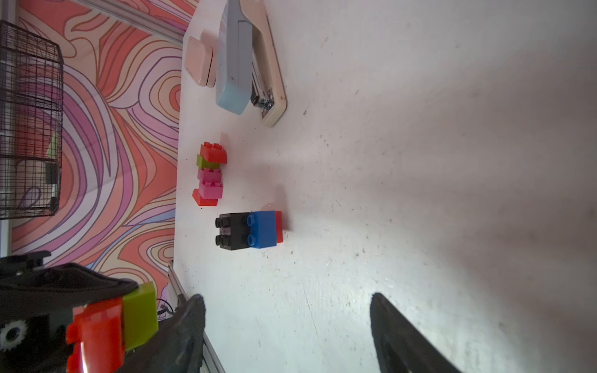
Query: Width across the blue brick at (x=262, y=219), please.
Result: 2.4 cm
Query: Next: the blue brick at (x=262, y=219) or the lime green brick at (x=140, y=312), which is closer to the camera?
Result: the lime green brick
